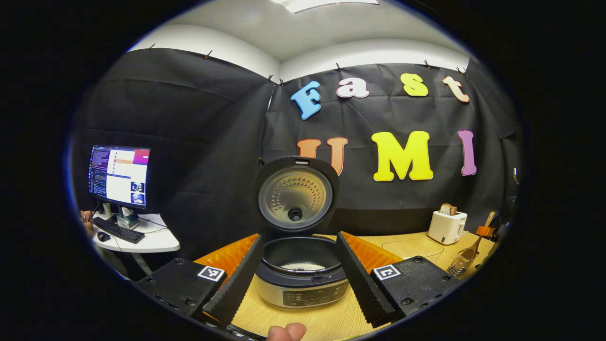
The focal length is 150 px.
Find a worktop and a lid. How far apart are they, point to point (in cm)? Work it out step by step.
Worktop: at (412, 246), depth ≈ 44.4 cm
Lid: at (296, 195), depth ≈ 35.8 cm
Offset in the image plane ≈ 58.3 cm
Depth offset = 44.4 − 35.8 = 8.6 cm
Straight-line distance = √(offset in the image plane² + depth offset²) = √(58.3² + 8.6²) = 58.9 cm
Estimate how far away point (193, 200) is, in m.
0.673
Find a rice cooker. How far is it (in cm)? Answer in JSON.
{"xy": [303, 279], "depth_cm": 17.1}
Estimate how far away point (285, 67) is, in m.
1.534
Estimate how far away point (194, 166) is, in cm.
69.2
